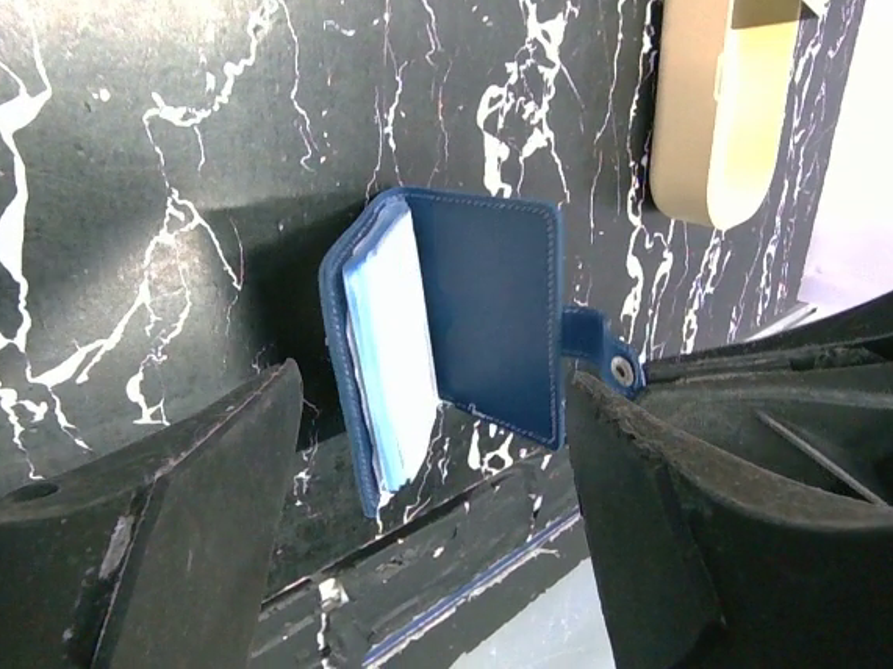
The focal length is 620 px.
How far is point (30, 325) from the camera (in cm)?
17.5
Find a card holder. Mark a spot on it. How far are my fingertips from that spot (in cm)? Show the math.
Where the fingertips would meet: at (430, 376), depth ≈ 14.9 cm
Card holder: at (502, 329), depth ≈ 22.2 cm
Ahead = object depth - fingertip depth = 22.2 - 14.9 = 7.3 cm
Right of the fingertips ≈ 2.5 cm
Down from the fingertips ≈ -0.8 cm
Total distance = √(ahead² + right² + down²) = √(7.3² + 2.5² + (-0.8)²) = 7.8 cm
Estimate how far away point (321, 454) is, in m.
0.264
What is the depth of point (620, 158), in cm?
36.3
